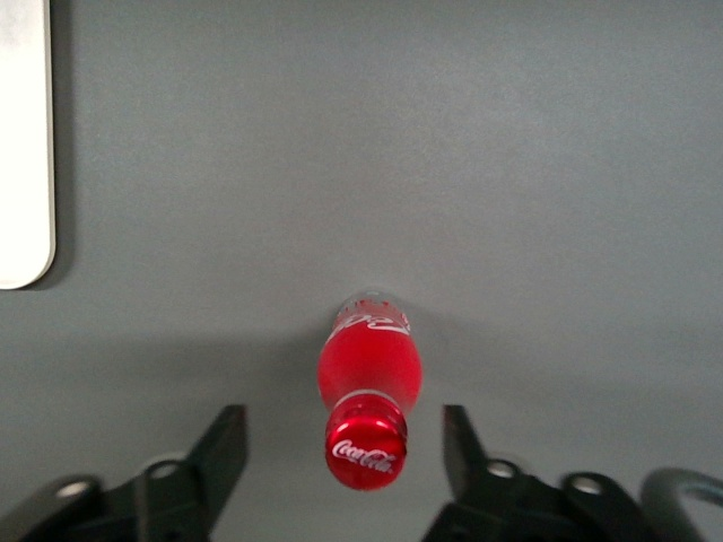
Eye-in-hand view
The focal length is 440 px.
Depth-wise, along the approach, the tray at pixel (23, 147) lies in front of the fingers by 167 mm.
To line the gripper up with the tray at pixel (23, 147), it needs to move 235 mm to the left.
In the eye-in-hand camera, the up/down gap between the gripper's aim and the tray at pixel (23, 147) is 121 mm up.
Measured left/right from the fingertips, the coke bottle at pixel (369, 398) sits 11 mm to the right.
The coke bottle at pixel (369, 398) is at a depth of 156 mm.
Looking through the wrist camera, the vertical separation between the gripper's forward line and the coke bottle at pixel (369, 398) is 8 mm up.
